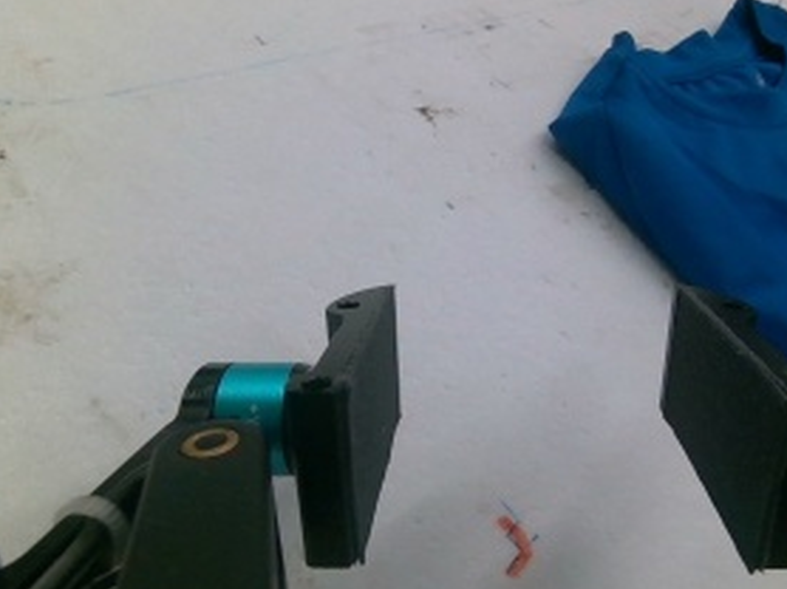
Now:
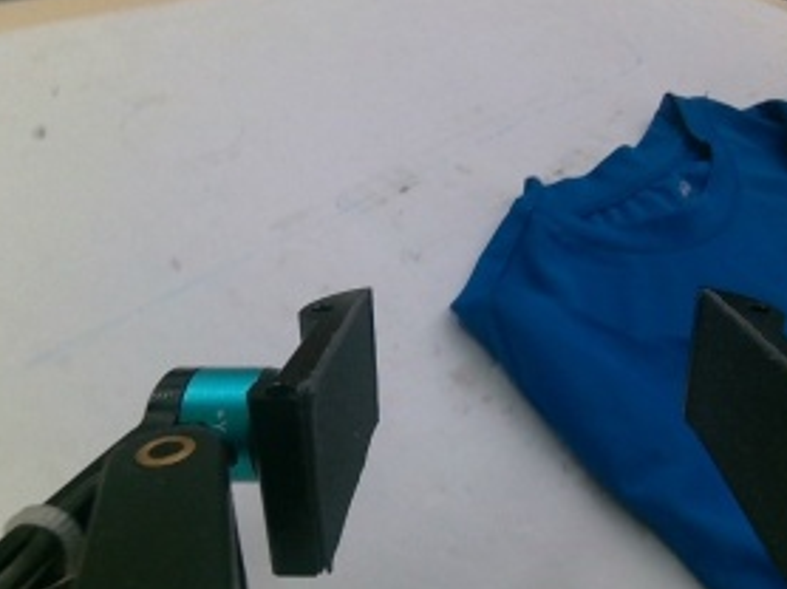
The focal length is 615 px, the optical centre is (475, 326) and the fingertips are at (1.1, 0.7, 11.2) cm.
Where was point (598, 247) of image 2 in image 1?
[686, 110]
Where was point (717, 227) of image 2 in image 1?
out of view
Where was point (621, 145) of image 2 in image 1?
[700, 30]
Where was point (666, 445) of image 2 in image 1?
[775, 271]
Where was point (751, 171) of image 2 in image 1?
out of view
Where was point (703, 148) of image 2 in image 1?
[775, 51]
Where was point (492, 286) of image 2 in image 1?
[586, 122]
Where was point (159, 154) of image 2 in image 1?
out of view
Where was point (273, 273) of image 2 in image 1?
[363, 68]
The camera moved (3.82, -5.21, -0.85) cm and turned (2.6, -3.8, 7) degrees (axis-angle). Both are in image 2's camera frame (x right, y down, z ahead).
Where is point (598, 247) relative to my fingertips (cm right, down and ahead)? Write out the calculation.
In image 1: (686, 110)
Lens distortion: small
Without the rotation = (686, 110) rotated by (-2.6, 3.8, -7) degrees = (702, 109)
Disparity in y = 109 − 247 = -138 px
Pixels from centre = 109 − 326 = -217 px
Depth = (focal length × move down − pixels from centre × move ahead) / disparity = (615 × (-5.21) − (-217) × (-0.85)) / (-138) = (-3204.15 − 184.45) / (-138) = -3388.6 / (-138) = 24.6 cm
Right of the camera = (x − centre x) × depth / focal length = (598 − 475) × 24.6 / 615 = 4.9 cm
Down from the camera = (y − centre y) × depth / focal length = (247 − 326) × 24.6 / 615 = -3.2 cm
From the fingertips = (right, down, depth) − fingertips = (4.9, -3.2, 24.6) − (1.1, 0.7, 11.2) = (3.8, -3.9, 13.4) cm
Between the fingers? no
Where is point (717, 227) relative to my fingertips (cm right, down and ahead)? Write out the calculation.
In image 1: out of view, so can't triangulate
Depth ≈ 26.8 cm
Right of the camera = (x − centre x) × depth / focal length = (717 − 475) × 26.8 / 615 = 10.5 cm
Down from the camera = (y − centre y) × depth / focal length = (227 − 326) × 26.8 / 615 = -4.3 cm
From the fingertips = (right, down, depth) − fingertips = (10.5, -4.3, 26.8) − (1.1, 0.7, 11.2) = (9.4, -5.0, 15.6) cm
Between the fingers? no
